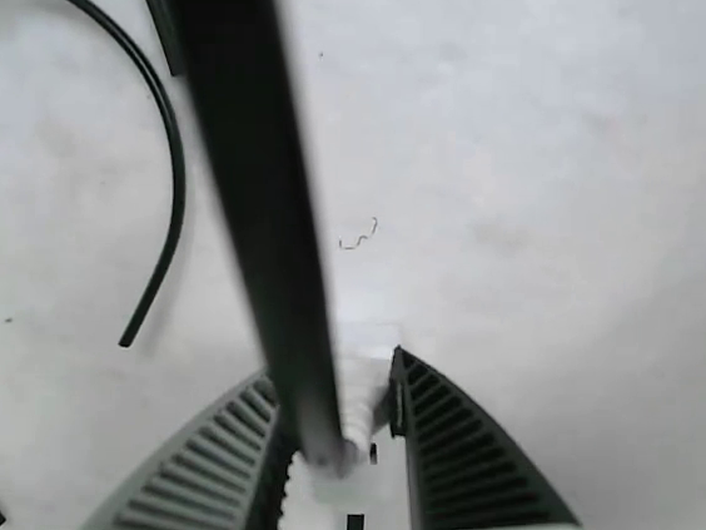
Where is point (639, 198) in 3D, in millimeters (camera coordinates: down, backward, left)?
(-17, -146, -73)

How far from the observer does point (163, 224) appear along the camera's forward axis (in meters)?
0.151

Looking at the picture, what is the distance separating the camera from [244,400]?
0.109m

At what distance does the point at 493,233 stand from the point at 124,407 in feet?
0.399

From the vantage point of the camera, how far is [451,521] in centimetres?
8.5

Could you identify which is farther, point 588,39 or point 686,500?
point 686,500

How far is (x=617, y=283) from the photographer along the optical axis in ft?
0.508

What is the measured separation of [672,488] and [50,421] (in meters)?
0.195

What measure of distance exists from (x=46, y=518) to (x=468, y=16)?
20.3 cm

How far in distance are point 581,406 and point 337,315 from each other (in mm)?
77

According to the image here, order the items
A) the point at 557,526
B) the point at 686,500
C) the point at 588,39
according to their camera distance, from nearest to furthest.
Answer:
the point at 557,526 < the point at 588,39 < the point at 686,500

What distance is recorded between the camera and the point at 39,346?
0.547 ft

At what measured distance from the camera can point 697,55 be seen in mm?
133

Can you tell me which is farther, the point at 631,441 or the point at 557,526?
the point at 631,441

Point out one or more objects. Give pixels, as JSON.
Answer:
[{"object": "white plug", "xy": [367, 362]}, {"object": "black cable", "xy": [257, 152]}]

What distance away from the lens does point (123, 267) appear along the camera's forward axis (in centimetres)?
15.6

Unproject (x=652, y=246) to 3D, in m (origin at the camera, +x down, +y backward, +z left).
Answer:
(-0.005, -0.151, -0.078)

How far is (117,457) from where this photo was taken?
0.182 metres
